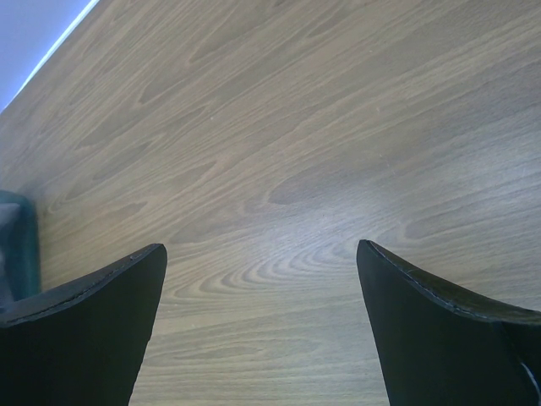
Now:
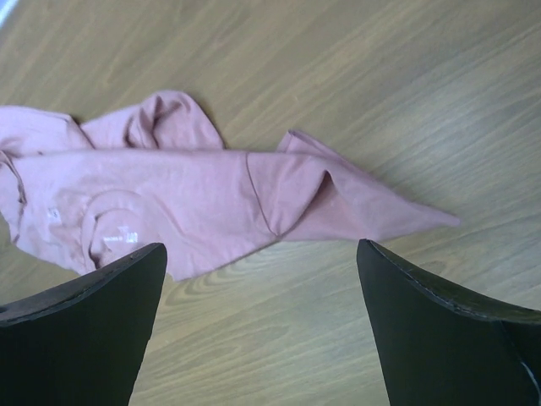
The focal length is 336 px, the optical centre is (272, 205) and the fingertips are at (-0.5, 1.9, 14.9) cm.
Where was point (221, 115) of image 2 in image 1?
[295, 113]
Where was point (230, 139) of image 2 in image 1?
[299, 139]
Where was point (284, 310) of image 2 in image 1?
[319, 326]
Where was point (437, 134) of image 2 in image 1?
[533, 177]
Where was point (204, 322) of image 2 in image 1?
[233, 317]
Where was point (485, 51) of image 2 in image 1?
out of view
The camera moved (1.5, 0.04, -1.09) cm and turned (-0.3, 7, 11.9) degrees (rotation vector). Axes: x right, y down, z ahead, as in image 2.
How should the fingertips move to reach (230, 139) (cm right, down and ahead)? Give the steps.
Match in image 1: (299, 139)
Lens distortion: small
Corrected for the turn = (299, 139) rotated by (0.3, -7, -11.9) degrees = (244, 137)
Shift in x = 244 - 230 = 14 px
Pixels from centre = 244 - 272 = -28 px
Depth = (focal length × move right - pixels from centre × move ahead) / shift = (336 × 1.5 - (-28) × (-1.09)) / 14 = (504 - 30.52) / 14 = 473.48 / 14 = 33.8 cm
Right of the camera = (x - centre x) × depth / focal length = (230 - 272) × 33.8 / 336 = -4.2 cm
Down from the camera = (y - centre y) × depth / focal length = (139 - 205) × 33.8 / 336 = -6.6 cm
From the fingertips = (right, down, depth) - fingertips = (-4.2, -6.6, 33.8) - (-0.5, 1.9, 14.9) = (-3.7, -8.5, 18.9) cm
Between the fingers? no
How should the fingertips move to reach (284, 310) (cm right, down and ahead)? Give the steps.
Match in image 1: (319, 326)
Lens distortion: small
Corrected for the turn = (319, 326) rotated by (0.3, -7, -11.9) degrees = (301, 314)
Shift in x = 301 - 284 = 17 px
Pixels from centre = 301 - 272 = 29 px
Depth = (focal length × move right - pixels from centre × move ahead) / shift = (336 × 1.5 - 29 × (-1.09)) / 17 = (504 - (-31.61)) / 17 = 535.61 / 17 = 31.5 cm
Right of the camera = (x - centre x) × depth / focal length = (284 - 272) × 31.5 / 336 = 1.1 cm
Down from the camera = (y - centre y) × depth / focal length = (310 - 205) × 31.5 / 336 = 9.8 cm
From the fingertips = (right, down, depth) - fingertips = (1.1, 9.8, 31.5) - (-0.5, 1.9, 14.9) = (1.6, 7.9, 16.6) cm
Between the fingers? no
